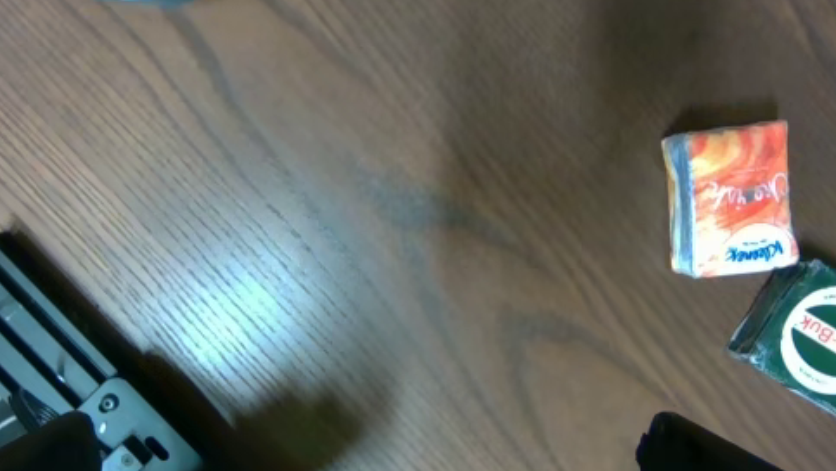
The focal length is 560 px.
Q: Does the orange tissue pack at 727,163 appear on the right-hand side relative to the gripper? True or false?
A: true
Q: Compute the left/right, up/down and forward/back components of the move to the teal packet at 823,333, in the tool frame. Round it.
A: right 9 inches, down 4 inches and forward 6 inches
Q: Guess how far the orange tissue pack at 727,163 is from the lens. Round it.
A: 11 inches
